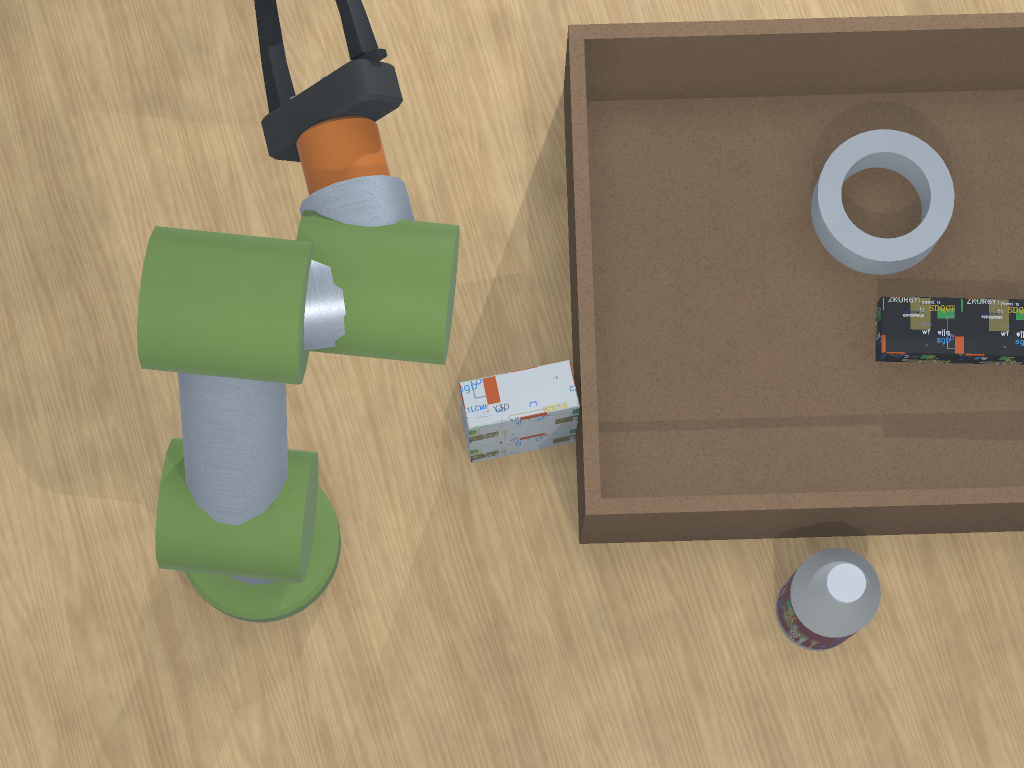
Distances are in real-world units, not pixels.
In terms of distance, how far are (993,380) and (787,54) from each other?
332 millimetres

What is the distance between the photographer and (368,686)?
2.134 meters

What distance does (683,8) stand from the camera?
2250 mm

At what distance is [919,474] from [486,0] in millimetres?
560

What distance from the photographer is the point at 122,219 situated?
2211 millimetres

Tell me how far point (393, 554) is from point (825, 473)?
0.372 metres

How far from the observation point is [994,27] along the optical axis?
206.9 cm

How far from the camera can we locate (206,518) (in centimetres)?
191.4

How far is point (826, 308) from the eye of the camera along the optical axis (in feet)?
7.200

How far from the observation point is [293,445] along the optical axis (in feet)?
7.130

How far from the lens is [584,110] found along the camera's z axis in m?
2.055

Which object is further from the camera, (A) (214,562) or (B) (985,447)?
(B) (985,447)

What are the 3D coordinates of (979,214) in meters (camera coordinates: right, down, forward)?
(0.404, -0.146, 2.211)

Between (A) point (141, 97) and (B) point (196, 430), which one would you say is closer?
(B) point (196, 430)

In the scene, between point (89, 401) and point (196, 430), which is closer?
point (196, 430)

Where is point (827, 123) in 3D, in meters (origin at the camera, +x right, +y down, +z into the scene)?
(0.275, -0.227, 2.227)

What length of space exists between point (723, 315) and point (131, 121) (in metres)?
0.541

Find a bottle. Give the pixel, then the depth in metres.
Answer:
[828,599], 1.983 metres
